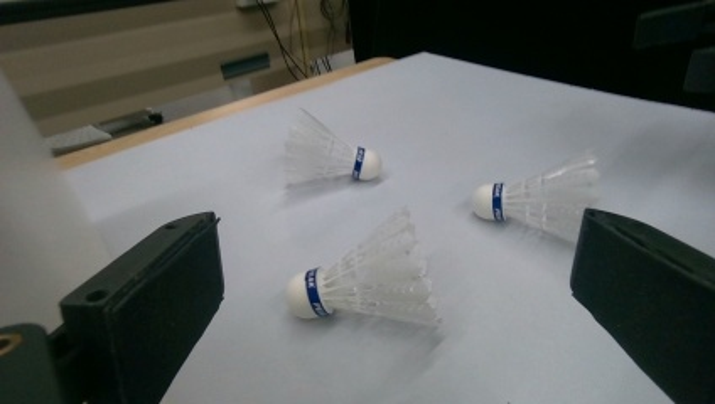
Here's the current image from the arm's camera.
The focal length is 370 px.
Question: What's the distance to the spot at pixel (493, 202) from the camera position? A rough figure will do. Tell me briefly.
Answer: It's about 25 centimetres away.

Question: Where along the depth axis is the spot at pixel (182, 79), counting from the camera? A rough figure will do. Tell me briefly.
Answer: Around 138 centimetres.

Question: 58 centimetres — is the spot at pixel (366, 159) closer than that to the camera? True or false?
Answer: True

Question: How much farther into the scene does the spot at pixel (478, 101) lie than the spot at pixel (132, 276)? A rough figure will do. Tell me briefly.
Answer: 38 centimetres more distance.

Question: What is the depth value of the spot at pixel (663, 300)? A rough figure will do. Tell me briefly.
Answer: It's roughly 7 centimetres from the lens.

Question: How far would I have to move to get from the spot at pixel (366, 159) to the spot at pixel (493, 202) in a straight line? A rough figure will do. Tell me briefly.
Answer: roughly 10 centimetres

